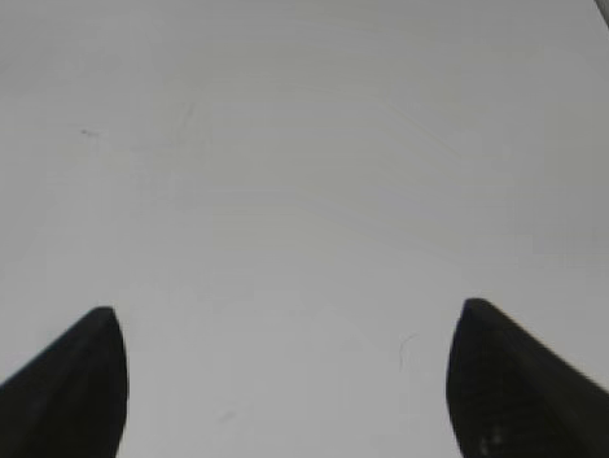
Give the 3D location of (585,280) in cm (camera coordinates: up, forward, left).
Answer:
(-3.1, 38.0, -16.6)

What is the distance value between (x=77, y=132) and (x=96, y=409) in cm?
37.1

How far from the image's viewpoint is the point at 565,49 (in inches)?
19.87

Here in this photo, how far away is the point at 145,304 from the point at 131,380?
4.5 cm

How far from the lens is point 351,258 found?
384 mm

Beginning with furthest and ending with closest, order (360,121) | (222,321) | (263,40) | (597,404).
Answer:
1. (263,40)
2. (360,121)
3. (222,321)
4. (597,404)

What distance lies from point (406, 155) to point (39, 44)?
0.294 m

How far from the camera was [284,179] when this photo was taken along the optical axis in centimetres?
41.9

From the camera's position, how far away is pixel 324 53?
496 mm

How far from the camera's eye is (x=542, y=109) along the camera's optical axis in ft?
1.526

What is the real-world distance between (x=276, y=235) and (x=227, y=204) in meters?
0.040

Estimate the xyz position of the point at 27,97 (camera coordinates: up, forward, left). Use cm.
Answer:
(9.4, 45.7, 19.8)

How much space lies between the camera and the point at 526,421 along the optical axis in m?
0.092

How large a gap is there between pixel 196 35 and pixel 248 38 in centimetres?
4.1

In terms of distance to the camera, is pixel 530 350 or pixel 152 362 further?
pixel 152 362

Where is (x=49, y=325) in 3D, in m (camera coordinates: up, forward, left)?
(-0.053, 0.353, 0.141)

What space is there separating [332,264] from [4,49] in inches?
12.21

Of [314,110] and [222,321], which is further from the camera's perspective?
[314,110]

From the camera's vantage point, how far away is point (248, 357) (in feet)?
1.131

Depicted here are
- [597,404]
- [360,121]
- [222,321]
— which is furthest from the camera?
[360,121]

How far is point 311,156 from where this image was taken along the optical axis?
43.2cm

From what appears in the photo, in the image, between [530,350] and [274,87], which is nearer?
[530,350]

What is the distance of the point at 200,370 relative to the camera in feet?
1.115
